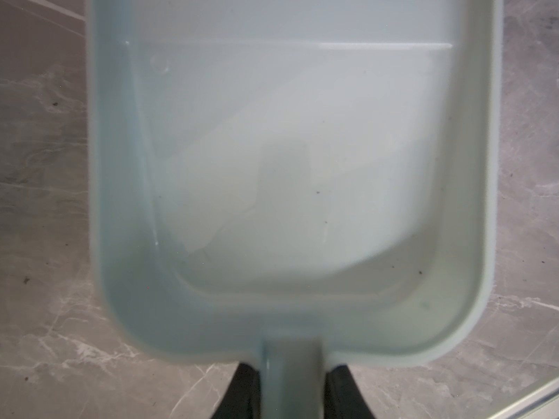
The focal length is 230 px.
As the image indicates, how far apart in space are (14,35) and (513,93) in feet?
1.173

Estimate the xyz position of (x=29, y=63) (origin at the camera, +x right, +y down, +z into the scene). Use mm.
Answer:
(-165, -91, 163)

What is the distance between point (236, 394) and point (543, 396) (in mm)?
326

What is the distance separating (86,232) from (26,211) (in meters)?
0.041

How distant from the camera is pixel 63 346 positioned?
7.53 inches

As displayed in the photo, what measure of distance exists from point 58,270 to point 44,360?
7.0 centimetres

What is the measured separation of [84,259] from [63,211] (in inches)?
1.42

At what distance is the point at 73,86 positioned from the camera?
16.5 cm

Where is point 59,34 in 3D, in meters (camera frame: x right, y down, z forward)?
(-0.144, -0.108, 0.161)

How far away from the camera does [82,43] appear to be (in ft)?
0.529

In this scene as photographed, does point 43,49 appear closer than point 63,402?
Yes

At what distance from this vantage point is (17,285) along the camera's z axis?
0.183 metres

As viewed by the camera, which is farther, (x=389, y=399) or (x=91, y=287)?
(x=389, y=399)

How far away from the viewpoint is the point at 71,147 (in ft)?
0.560

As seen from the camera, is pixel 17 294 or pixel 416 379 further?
pixel 416 379

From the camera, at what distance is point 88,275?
18.4cm

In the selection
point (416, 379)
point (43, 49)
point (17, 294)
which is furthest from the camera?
point (416, 379)

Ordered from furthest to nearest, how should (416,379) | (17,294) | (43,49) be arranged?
(416,379) → (17,294) → (43,49)

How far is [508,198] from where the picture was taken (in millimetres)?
185

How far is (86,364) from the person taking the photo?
194 millimetres

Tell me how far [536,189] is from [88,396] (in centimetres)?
39.9

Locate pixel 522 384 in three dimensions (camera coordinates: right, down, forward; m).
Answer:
(0.231, 0.155, 0.212)

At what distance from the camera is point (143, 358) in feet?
0.640
